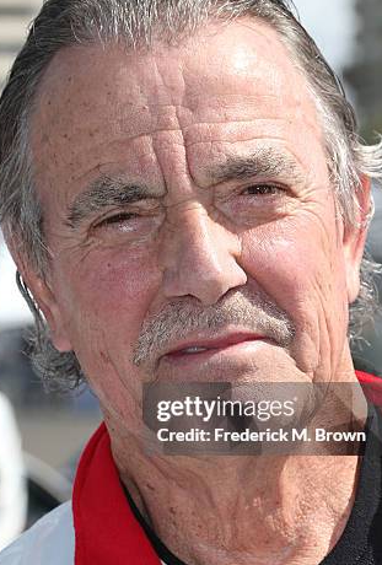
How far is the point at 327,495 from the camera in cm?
158

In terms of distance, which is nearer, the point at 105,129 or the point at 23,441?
the point at 105,129

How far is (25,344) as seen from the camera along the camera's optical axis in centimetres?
228

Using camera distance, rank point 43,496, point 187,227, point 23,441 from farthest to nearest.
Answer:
point 23,441, point 43,496, point 187,227

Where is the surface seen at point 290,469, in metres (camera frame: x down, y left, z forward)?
(0.27, -0.15, 1.56)

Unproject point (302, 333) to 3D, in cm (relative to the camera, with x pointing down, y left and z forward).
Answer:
(7, -16, 149)

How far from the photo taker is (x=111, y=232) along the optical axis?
1539 millimetres

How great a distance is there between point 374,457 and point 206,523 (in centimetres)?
27

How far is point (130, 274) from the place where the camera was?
149cm

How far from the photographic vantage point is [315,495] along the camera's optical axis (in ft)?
5.19

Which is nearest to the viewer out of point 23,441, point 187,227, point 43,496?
point 187,227

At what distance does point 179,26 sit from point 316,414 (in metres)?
0.59

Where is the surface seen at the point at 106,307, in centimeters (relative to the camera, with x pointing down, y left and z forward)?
(4, 12, 152)

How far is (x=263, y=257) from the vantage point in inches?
57.5

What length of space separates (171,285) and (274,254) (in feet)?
0.50

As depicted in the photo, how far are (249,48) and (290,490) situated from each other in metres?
0.65

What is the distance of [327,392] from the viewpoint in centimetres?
157

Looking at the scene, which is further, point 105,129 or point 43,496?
point 43,496

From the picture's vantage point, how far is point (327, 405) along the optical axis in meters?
1.59

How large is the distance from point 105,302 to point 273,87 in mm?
395

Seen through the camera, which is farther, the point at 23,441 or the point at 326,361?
the point at 23,441

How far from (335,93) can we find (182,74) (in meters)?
0.32

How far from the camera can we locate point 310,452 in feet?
5.13
